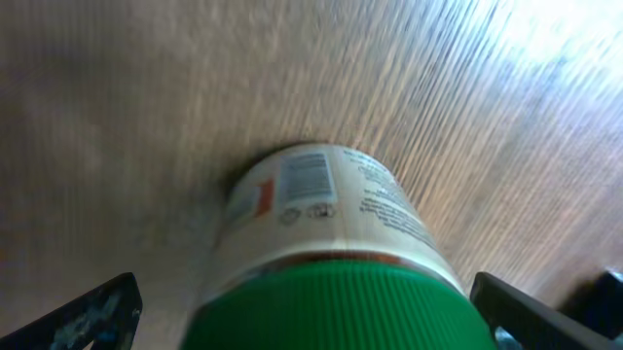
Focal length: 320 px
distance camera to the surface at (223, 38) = 3.7 in
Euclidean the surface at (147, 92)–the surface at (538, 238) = 6.5 in
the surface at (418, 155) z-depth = 4.5 in
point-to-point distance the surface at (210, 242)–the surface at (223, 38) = 3.1 in
